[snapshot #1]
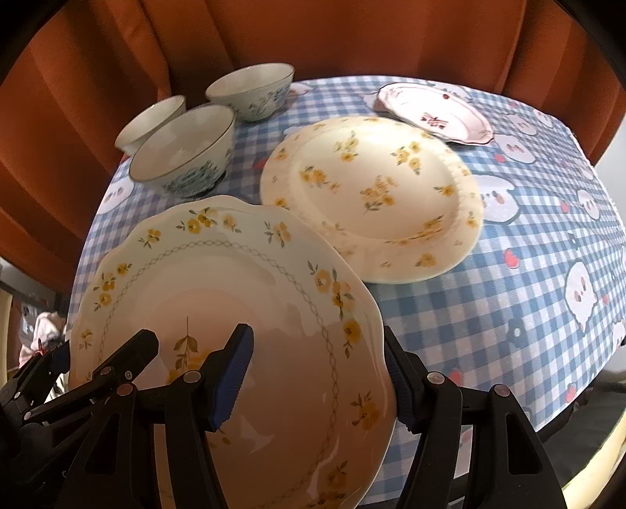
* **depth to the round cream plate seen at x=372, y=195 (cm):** 21.7
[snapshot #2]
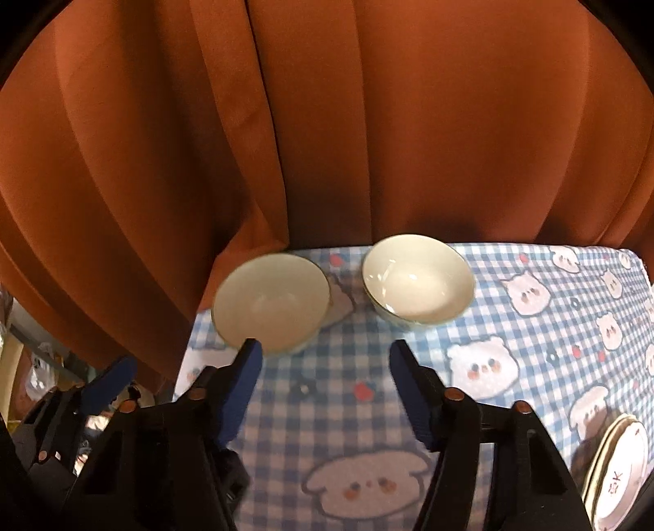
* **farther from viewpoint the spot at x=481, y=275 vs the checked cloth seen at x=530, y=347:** spot at x=481, y=275
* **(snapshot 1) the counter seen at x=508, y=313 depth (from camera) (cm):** 16.4
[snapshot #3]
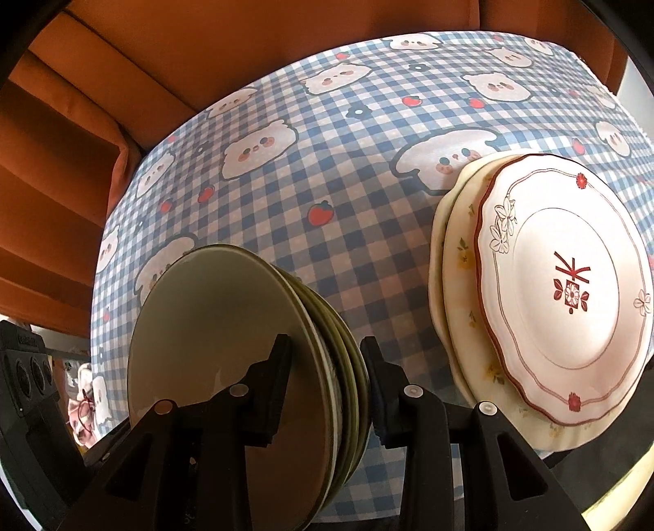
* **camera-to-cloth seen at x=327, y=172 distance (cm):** 21.7
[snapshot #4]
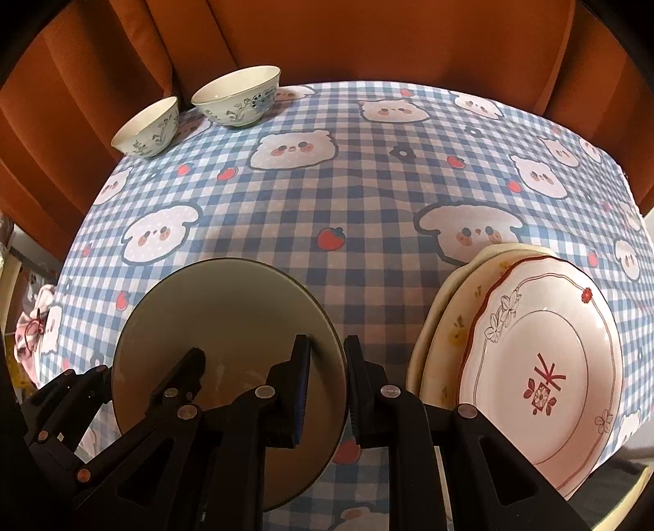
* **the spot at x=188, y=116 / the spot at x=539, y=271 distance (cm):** 55.0
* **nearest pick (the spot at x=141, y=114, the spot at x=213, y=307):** spot at x=213, y=307
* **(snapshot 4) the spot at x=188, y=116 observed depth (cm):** 35.0
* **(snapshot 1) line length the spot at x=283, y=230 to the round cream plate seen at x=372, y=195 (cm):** 13.5
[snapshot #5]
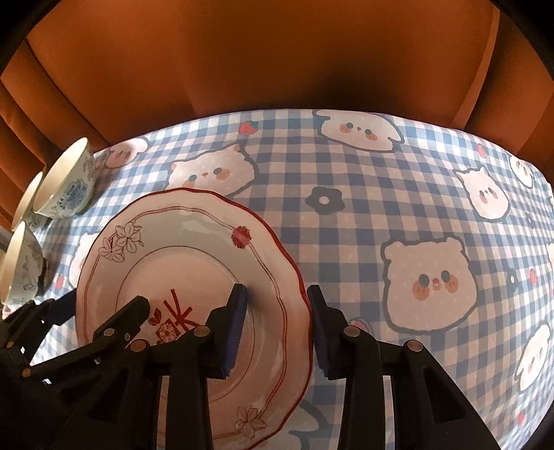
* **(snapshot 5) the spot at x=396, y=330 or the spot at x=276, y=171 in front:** spot at x=396, y=330
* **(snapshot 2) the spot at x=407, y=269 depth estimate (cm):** 29.8
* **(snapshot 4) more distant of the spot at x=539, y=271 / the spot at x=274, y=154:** spot at x=274, y=154
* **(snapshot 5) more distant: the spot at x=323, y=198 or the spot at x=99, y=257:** spot at x=323, y=198
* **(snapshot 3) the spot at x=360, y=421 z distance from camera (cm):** 8.6
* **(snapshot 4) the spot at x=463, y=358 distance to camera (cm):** 10.9
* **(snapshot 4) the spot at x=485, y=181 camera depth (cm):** 22.3
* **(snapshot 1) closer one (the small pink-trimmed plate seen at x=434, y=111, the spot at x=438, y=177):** spot at x=438, y=177
